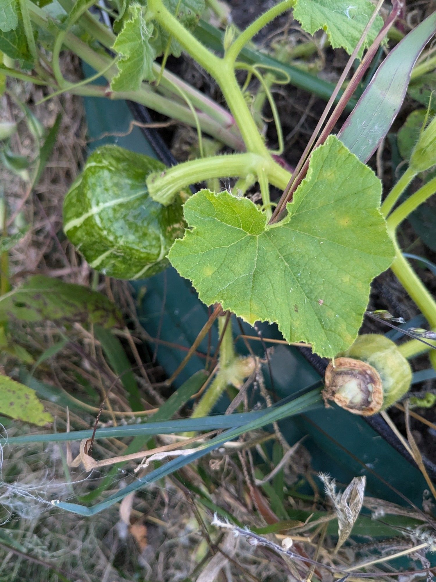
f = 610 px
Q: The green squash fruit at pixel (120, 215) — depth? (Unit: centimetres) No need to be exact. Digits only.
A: 48
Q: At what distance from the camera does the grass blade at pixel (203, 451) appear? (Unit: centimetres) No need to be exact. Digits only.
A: 44
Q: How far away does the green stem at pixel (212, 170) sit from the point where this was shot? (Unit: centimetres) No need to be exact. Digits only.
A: 44
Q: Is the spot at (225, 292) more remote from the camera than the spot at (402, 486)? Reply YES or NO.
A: NO.
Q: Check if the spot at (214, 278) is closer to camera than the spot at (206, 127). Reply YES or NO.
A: YES.
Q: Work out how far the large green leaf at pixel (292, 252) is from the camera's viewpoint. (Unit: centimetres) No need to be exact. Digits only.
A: 38
